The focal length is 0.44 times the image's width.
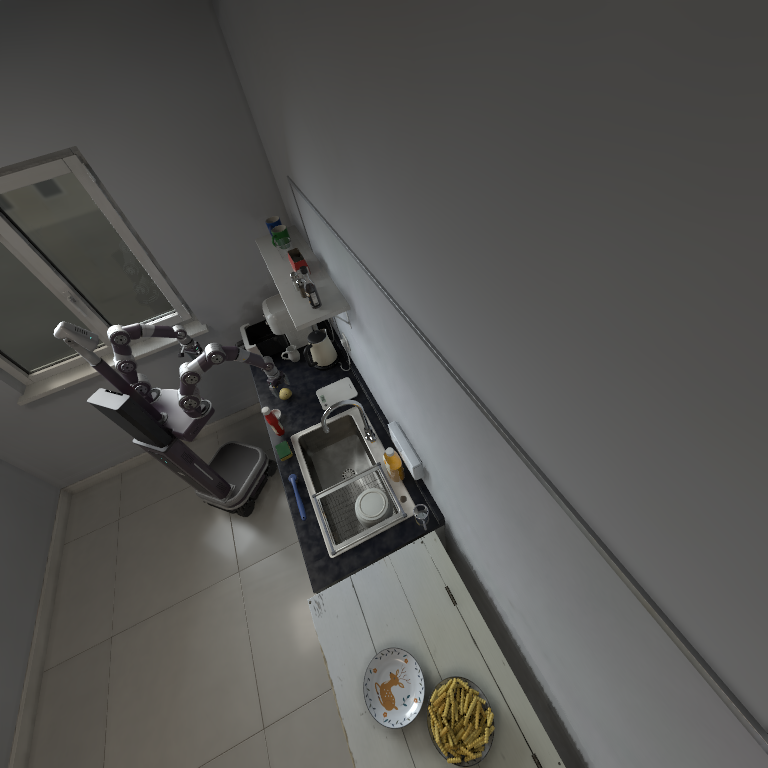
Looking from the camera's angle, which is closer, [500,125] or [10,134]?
[500,125]

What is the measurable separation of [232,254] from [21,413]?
1.721 metres

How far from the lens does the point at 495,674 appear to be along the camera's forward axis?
118.2 centimetres

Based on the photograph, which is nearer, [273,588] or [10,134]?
[10,134]

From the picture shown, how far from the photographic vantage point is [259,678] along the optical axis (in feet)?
6.382

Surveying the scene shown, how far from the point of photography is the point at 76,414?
2.488 m

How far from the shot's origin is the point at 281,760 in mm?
1727

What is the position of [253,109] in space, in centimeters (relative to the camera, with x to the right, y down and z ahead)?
(-61.8, -130.0, 170.8)

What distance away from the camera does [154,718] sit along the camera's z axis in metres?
1.905

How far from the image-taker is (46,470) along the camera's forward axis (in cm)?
268.0

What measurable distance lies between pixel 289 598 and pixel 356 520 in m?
0.809

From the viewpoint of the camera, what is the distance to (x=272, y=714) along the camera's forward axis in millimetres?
1841

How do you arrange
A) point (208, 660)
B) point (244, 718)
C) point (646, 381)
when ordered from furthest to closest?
point (208, 660) → point (244, 718) → point (646, 381)

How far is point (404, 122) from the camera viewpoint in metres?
0.500

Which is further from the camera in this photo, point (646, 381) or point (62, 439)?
point (62, 439)

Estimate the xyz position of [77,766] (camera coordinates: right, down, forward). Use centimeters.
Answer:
(-155.5, 194.0, 182.9)

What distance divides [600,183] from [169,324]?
2679mm

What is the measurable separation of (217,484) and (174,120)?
1.978 m

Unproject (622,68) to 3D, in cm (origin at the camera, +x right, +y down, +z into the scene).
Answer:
(15.2, -20.1, 22.9)

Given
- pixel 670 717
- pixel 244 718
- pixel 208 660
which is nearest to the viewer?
pixel 670 717

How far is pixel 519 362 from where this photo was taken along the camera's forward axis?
0.487 meters

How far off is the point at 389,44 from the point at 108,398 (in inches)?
73.44

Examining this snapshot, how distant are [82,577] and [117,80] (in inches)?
115.10
